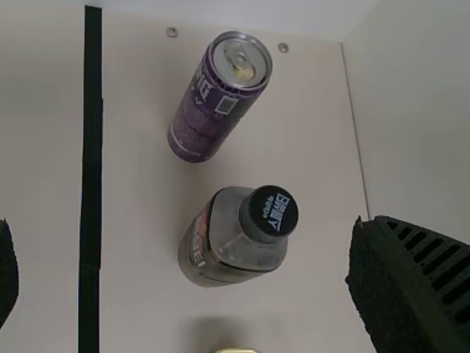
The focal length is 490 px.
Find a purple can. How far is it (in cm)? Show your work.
Location: (235, 67)
Edge pixels: (191, 83), (244, 112)
Span in the image = √((244 - 191)² + (112 - 83)²) = 60 px
True span ≈ 5.1 cm
Distance = focal length · true span / span in the image = 490 · 5.1 / 60 = 41.6 cm
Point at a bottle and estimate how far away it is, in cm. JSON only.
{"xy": [235, 241], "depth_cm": 36.1}
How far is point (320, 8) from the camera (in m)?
0.571
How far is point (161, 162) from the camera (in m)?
0.508
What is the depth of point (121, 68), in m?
0.528
